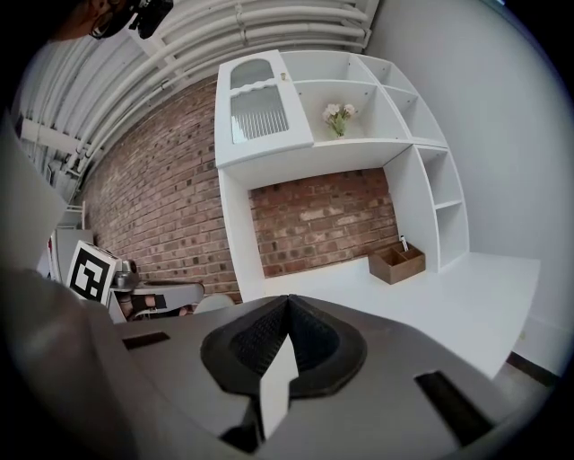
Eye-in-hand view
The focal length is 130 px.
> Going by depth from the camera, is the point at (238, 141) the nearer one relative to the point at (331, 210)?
Yes
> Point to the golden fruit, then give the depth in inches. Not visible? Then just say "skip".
skip
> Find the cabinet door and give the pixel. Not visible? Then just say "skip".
(259, 106)
